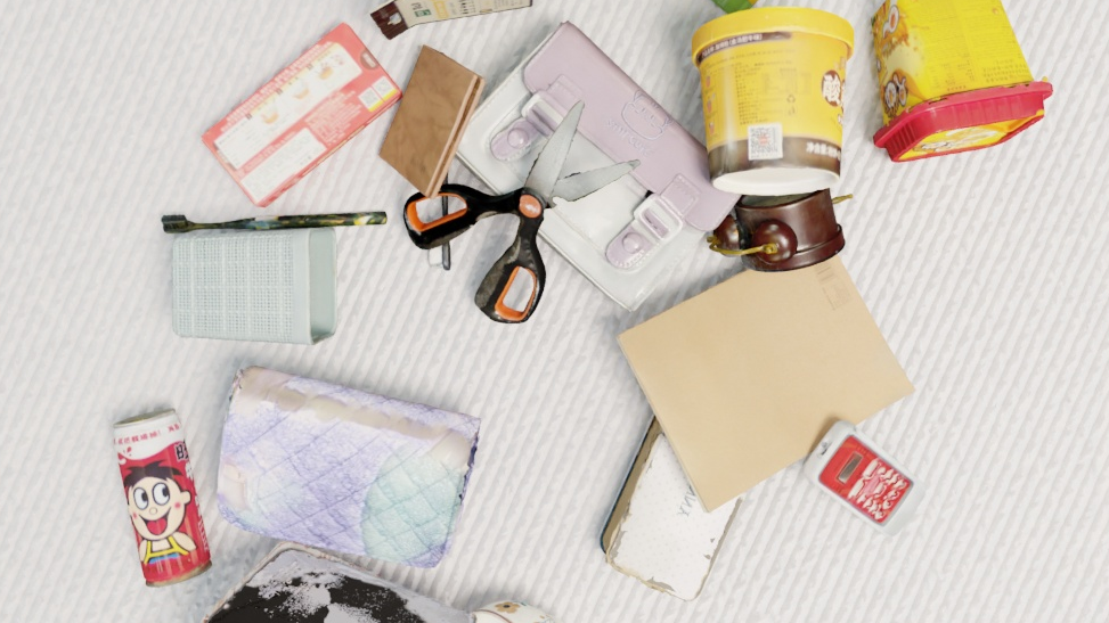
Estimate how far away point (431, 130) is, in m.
0.80
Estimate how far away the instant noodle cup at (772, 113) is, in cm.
77.1
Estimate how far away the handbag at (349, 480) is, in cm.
82.4
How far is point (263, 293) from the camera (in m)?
0.79
